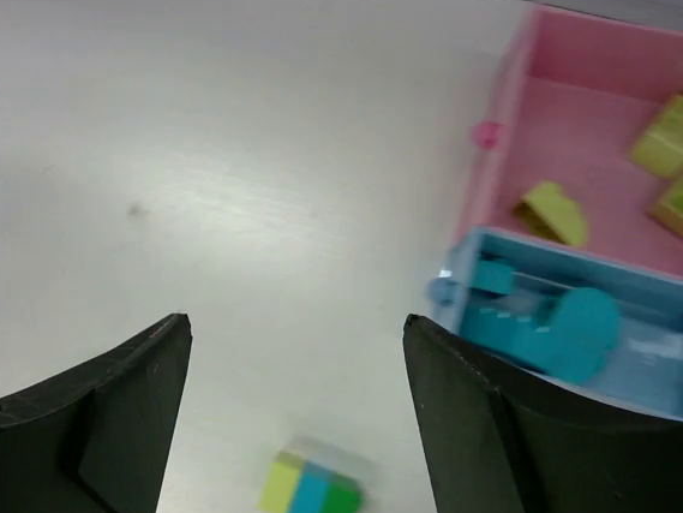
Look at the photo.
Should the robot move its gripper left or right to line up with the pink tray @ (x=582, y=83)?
Right

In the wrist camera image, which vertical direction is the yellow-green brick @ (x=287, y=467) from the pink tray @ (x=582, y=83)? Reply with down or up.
Down

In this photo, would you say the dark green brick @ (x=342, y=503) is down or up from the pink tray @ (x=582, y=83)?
Down

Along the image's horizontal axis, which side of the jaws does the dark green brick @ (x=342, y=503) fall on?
Right

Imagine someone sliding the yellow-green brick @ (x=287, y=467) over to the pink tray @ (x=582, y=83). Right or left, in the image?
Right

